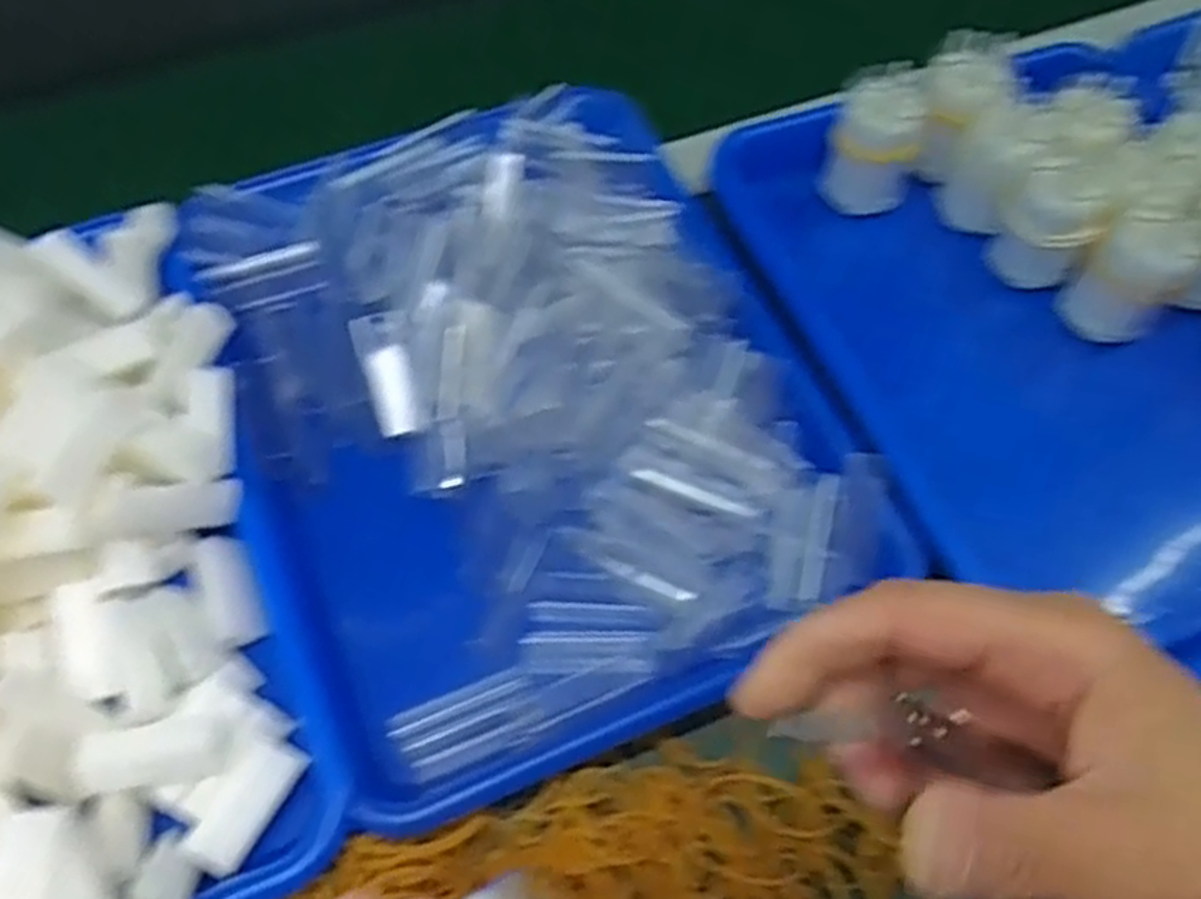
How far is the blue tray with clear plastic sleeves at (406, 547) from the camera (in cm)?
42.0
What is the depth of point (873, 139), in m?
0.463
